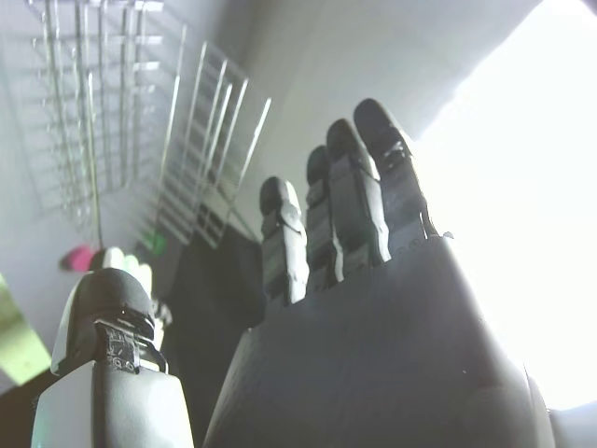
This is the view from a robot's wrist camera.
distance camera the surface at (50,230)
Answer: 358 mm
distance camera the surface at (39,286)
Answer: 417 mm
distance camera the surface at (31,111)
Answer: 249 mm
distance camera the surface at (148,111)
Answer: 337 mm
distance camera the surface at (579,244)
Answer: 378 mm
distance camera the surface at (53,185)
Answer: 317 mm
